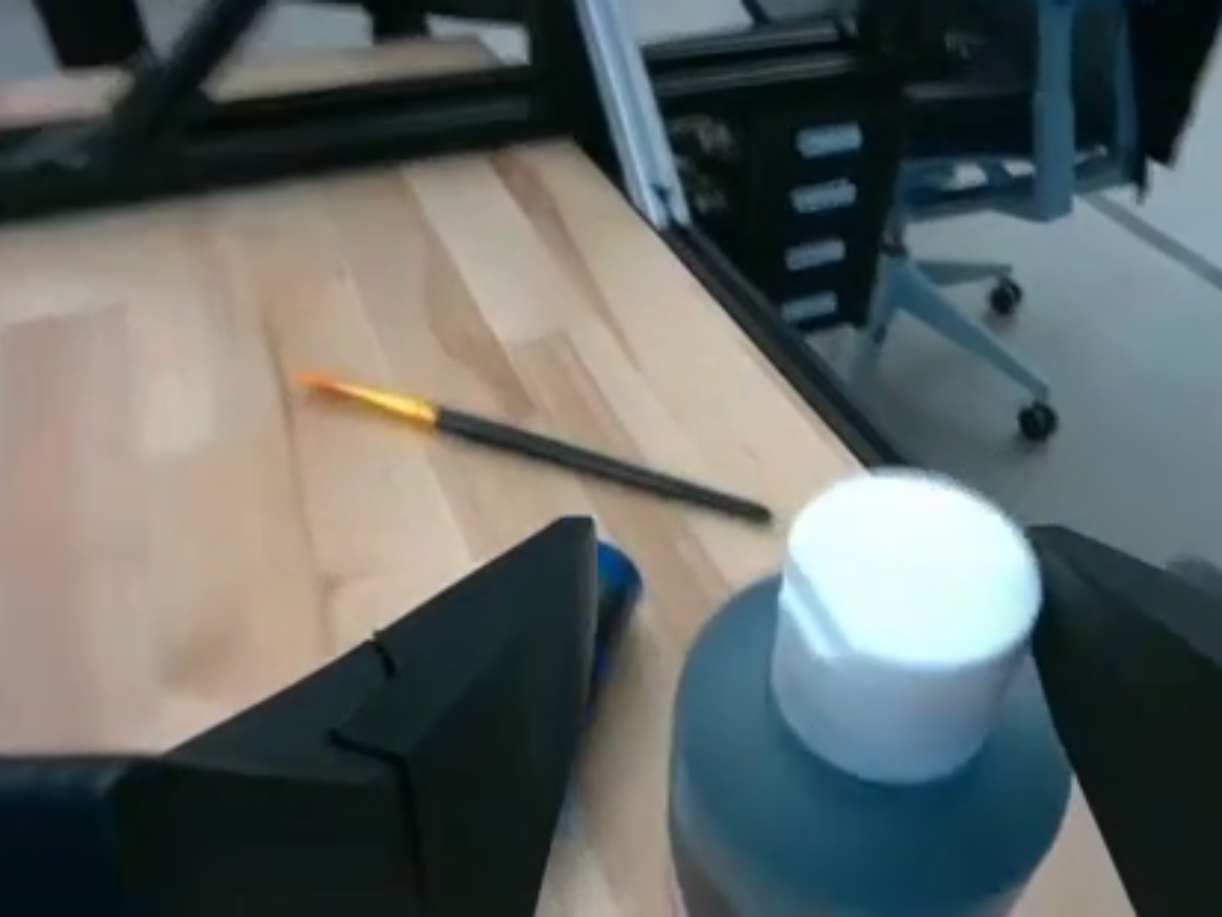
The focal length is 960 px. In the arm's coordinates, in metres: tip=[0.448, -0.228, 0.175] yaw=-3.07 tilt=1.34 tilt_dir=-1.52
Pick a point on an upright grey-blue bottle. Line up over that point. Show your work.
Upright grey-blue bottle: at (871, 723)
Where the gripper would land: (813, 561)
Gap right in the image ≈ 0.005 m
Gap up in the image ≈ -0.017 m
Image right, in the arm's axes = (cos(yaw), sin(yaw)) = (cos(-3.07), sin(-3.07)) = (-0.997, -0.072)
Image up, in the arm's axes = (-sin(yaw), cos(yaw)) = (0.072, -0.997)
Move = gap right * image right + gap up * image up = 0.005 * (-0.997, -0.072) + (-0.017) * (0.072, -0.997) = (-0.006, 0.017) m
Target = tip + move = (0.448, -0.228) + (-0.006, 0.017) = (0.442, -0.211) m
Distance to move = sqrt((-0.006)^2 + 0.017^2) = 0.018 m
Already lined up (within 0.02 m)? 0.018 < 0.02, so yes
